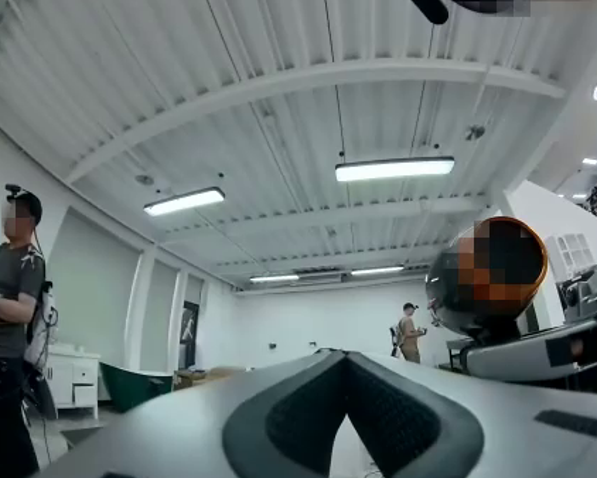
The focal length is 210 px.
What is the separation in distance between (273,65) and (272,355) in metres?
5.590

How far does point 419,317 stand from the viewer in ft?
14.478

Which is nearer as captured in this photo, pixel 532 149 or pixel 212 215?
pixel 532 149

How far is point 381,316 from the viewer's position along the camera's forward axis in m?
4.706

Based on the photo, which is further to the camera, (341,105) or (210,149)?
(210,149)

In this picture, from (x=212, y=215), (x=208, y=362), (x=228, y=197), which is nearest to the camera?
(x=228, y=197)

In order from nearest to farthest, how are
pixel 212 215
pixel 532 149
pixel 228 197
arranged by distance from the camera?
pixel 532 149
pixel 228 197
pixel 212 215

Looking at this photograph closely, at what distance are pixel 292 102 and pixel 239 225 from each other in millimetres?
2151

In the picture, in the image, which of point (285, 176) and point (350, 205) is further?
point (350, 205)

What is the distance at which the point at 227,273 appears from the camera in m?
5.174

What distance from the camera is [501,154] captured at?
1.796 m

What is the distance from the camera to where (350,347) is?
4.634 metres

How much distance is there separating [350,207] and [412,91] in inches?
69.49

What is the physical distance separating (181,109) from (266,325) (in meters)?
4.985

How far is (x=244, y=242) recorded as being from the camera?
4123 mm

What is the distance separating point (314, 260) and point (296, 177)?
8.116ft

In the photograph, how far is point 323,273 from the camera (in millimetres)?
5043

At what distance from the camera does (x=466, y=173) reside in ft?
7.162

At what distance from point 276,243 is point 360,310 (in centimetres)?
262.1

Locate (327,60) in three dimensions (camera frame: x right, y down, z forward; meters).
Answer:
(0.152, -1.337, 1.330)

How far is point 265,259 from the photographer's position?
16.092ft

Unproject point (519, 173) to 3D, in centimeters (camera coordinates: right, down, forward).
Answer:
(258.8, -85.0, 166.1)

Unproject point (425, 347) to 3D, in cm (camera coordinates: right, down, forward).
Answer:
(286.7, 257.7, 406.8)
